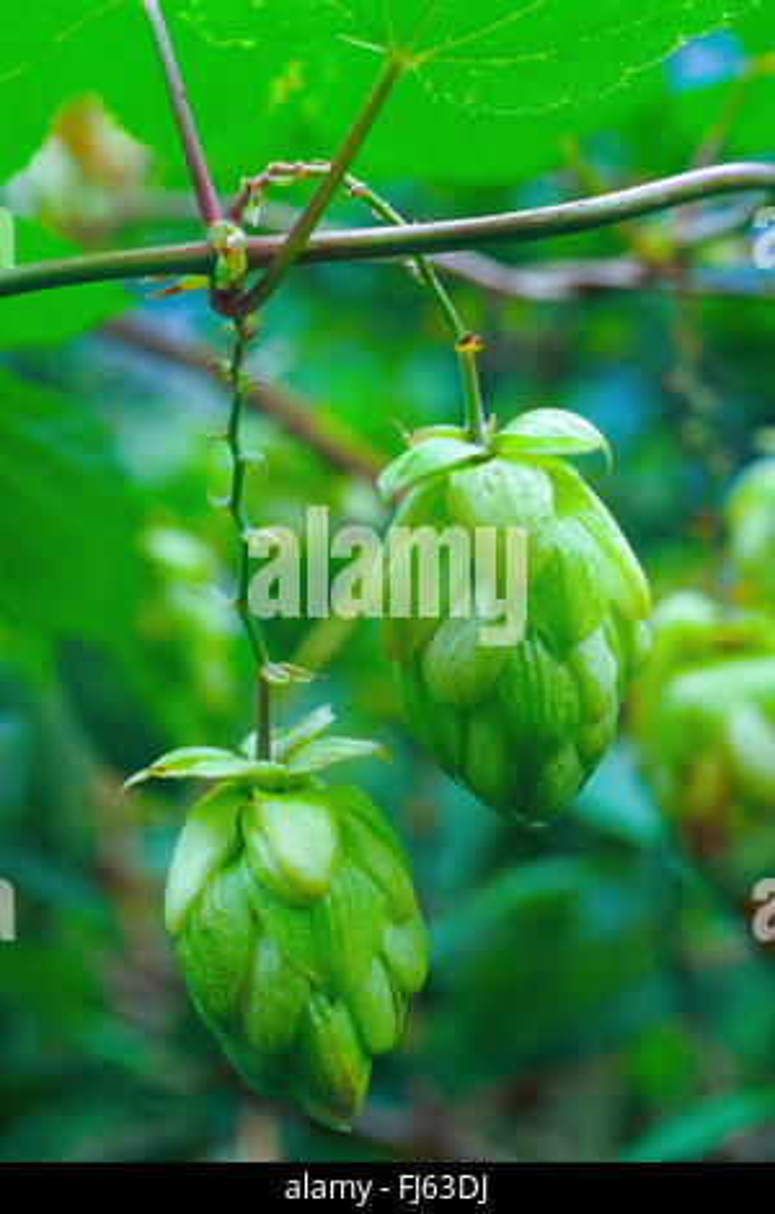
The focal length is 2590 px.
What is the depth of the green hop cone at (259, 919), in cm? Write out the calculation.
Edge pixels: (246, 741), (345, 1130)
Actual span ≈ 3.9 cm
Span in the image = √((345 − 246)² + (1130 − 741)²) = 401 px
Distance = focal length × actual span / span in the image = 2590 × 3.9 / 401 = 25.2 cm
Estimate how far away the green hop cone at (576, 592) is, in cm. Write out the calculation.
Edge pixels: (461, 431), (529, 826)
Actual span ≈ 3.8 cm
Span in the image = √((529 − 461)² + (826 − 431)²) = 401 px
Distance = focal length × actual span / span in the image = 2590 × 3.8 / 401 = 24.5 cm
